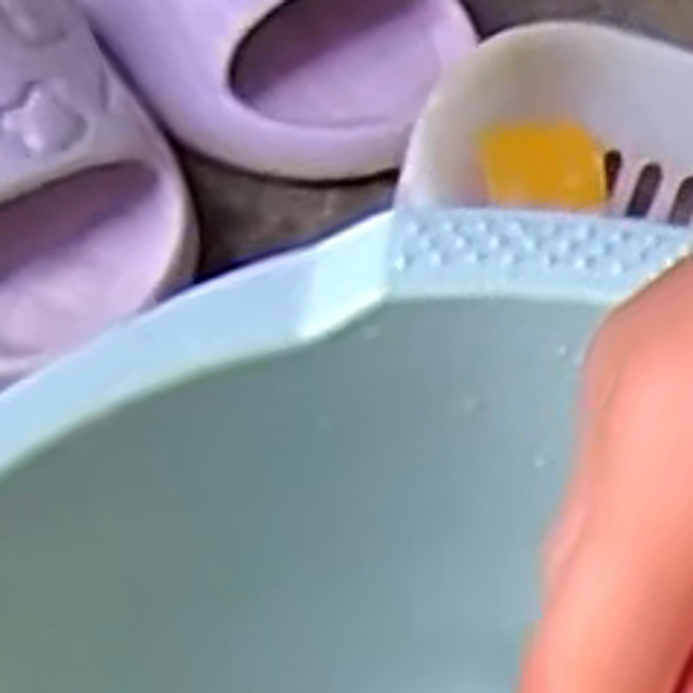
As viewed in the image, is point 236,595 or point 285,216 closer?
point 236,595

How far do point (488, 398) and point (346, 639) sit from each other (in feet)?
0.286

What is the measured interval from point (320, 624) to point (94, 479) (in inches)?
3.61

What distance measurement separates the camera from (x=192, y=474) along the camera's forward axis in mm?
422

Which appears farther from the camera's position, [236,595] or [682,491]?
[236,595]

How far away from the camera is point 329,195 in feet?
2.033

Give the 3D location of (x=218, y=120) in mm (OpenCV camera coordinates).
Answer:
(-44, -77, 619)

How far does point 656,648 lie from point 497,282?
0.182 m

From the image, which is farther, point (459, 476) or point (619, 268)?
point (459, 476)

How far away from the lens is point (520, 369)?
426mm

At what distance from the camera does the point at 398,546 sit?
464mm

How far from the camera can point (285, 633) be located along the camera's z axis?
1.536 ft

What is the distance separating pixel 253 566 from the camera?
1.478 feet

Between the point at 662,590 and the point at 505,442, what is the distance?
0.711 ft

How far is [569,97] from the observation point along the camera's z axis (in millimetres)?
589

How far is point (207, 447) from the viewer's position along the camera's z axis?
41.8 centimetres

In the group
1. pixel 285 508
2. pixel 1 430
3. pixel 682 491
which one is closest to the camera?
pixel 682 491

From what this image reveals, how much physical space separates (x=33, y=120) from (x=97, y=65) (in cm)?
4.2

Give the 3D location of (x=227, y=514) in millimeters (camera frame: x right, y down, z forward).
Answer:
(-29, 42, 436)

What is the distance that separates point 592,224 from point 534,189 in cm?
19.1

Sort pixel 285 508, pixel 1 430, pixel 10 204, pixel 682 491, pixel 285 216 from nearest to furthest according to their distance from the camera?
pixel 682 491 < pixel 1 430 < pixel 285 508 < pixel 10 204 < pixel 285 216

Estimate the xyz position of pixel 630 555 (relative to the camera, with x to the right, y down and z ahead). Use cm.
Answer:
(3.7, 2.7, 22.9)

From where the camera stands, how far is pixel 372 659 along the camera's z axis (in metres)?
0.483
